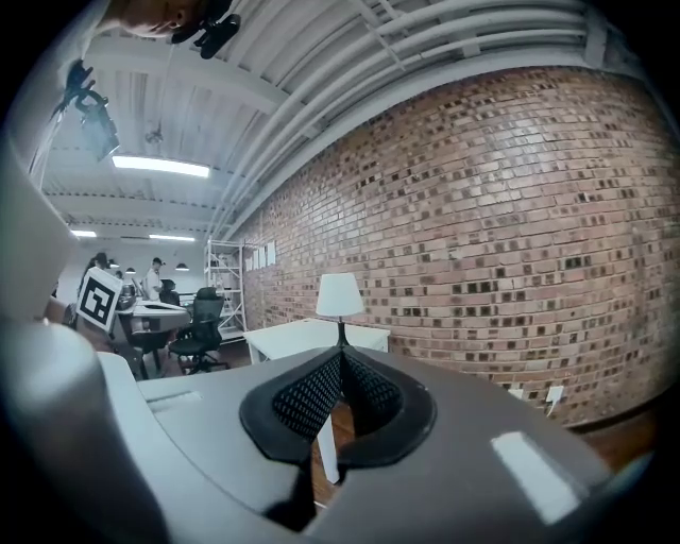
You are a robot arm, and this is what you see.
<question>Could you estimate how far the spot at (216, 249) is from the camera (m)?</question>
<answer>2.59m</answer>
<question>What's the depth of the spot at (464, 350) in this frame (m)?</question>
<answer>0.67m</answer>
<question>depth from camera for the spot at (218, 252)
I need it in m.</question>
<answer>2.76m</answer>
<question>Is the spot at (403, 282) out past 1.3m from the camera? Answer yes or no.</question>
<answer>no</answer>
